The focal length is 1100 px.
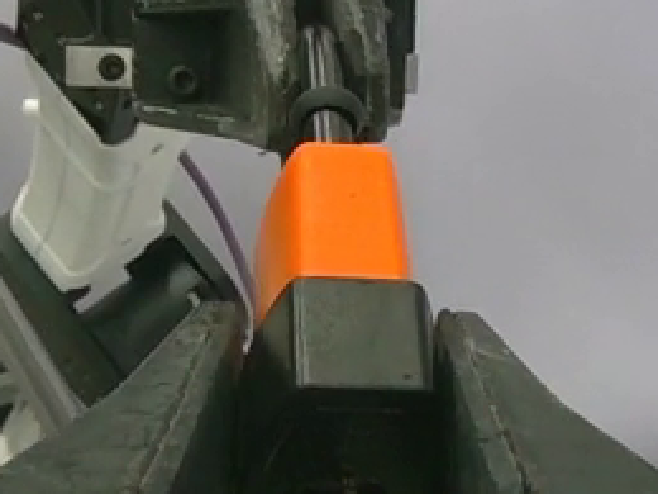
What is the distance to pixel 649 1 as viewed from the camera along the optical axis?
0.71 meters

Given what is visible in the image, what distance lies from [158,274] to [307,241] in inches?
17.73

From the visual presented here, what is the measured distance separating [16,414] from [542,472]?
1332 millimetres

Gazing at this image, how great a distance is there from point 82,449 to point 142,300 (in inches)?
18.93

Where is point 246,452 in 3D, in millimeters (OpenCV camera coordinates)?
(-9, 24, 129)

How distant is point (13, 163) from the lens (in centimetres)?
77.6

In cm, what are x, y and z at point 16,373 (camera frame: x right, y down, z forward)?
(-23.6, 9.5, 84.3)

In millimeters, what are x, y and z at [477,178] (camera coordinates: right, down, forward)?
(105, -49, 773)

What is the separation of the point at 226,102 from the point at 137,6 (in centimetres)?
2.9

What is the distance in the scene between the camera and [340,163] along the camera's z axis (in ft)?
0.48

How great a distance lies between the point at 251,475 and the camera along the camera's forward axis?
5.04 inches

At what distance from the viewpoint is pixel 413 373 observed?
120 mm

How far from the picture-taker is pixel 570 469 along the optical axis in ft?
0.30

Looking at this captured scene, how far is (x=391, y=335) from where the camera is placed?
123 millimetres

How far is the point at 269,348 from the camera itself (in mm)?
129

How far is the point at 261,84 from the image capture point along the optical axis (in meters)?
0.17
